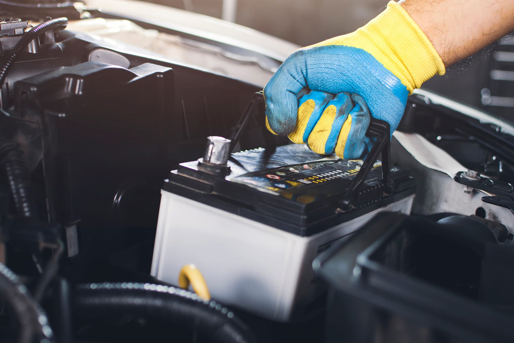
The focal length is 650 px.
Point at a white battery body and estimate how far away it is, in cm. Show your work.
Position in the image: (246, 256)
Edge pixels: (155, 244), (408, 213)
Apparent size = √((408 - 155)² + (244 - 213)²) = 255 px
Actual size ≈ 19.7 cm
Depth = focal length × actual size / apparent size = 650 × 19.7 / 255 = 50.2 cm
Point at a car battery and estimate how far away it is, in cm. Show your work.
Position in the image: (268, 222)
Edge pixels: (153, 253), (412, 183)
Apparent size = √((412 - 153)² + (253 - 183)²) = 268 px
Actual size ≈ 21.0 cm
Depth = focal length × actual size / apparent size = 650 × 21.0 / 268 = 50.9 cm
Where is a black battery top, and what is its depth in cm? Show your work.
Position in the image: (288, 187)
Edge pixels: (165, 183), (412, 191)
Apparent size = √((412 - 165)² + (191 - 183)²) = 247 px
Actual size ≈ 19.7 cm
Depth = focal length × actual size / apparent size = 650 × 19.7 / 247 = 51.8 cm
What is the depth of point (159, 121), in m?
0.587
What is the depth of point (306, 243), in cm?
47.9
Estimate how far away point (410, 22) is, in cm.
57.5
